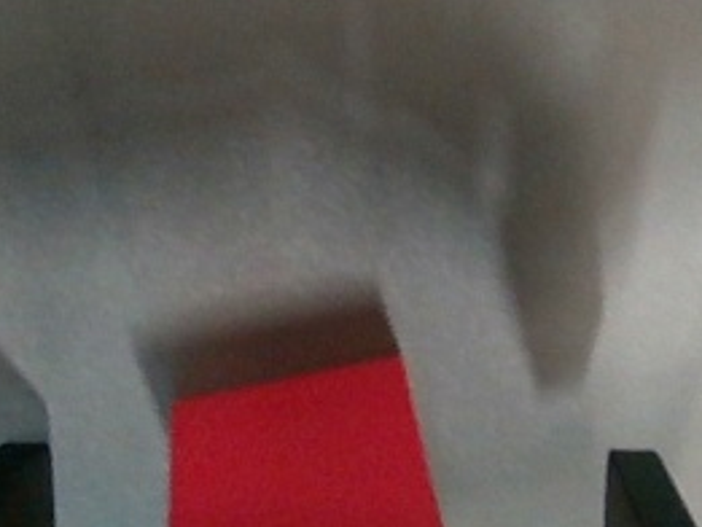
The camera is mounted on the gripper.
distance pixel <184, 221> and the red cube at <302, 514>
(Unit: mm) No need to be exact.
approx 40mm
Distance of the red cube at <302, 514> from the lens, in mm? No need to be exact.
133mm, roughly.
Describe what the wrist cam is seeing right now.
A red block-like object sits at the bottom of the frame on a plain greyish surface, with dark gripper tips at either side. Soft, dark shadows fall across the upper part and the right, and the image is a bit blurry and grainy.
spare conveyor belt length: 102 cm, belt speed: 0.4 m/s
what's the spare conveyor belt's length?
The spare conveyor belt is 102 cm long.
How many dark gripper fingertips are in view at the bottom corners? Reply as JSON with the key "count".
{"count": 2}
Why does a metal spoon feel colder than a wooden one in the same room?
Metal conducts heat away from your hand faster than wood does, so it feels colder even at the same temperature.
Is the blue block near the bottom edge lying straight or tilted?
It's tilted, but it's red, not blue.
